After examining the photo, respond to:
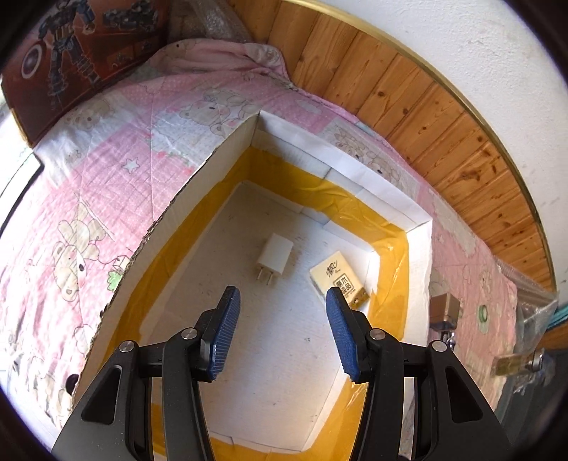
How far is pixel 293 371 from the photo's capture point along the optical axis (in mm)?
216

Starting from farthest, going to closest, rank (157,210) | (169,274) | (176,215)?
(157,210)
(169,274)
(176,215)

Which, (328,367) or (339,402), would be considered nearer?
(339,402)

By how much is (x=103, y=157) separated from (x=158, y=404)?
34.9 centimetres

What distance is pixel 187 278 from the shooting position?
224mm

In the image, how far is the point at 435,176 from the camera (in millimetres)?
445

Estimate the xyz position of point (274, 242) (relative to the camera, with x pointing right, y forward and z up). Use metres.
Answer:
(-0.007, 0.250, -0.008)

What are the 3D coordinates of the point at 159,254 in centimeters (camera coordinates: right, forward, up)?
(-9.0, 14.5, -1.5)

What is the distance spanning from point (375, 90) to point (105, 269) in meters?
0.57

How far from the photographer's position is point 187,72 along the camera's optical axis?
1.121 ft

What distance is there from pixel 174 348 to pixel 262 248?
0.607 feet

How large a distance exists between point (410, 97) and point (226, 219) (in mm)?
443

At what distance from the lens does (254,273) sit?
249 millimetres

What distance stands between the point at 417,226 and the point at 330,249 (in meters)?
0.12

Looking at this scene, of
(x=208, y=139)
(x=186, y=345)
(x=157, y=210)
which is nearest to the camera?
(x=186, y=345)

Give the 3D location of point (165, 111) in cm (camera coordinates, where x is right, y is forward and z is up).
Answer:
(-20.7, 30.8, 22.1)

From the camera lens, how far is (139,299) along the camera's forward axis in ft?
0.46

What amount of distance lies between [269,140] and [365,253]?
20.6 centimetres

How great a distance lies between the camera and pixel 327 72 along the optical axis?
387 millimetres

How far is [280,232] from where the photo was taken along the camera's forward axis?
27.9cm

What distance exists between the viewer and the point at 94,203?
0.22 m

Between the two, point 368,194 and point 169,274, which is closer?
point 169,274

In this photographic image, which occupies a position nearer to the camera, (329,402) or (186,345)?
(186,345)
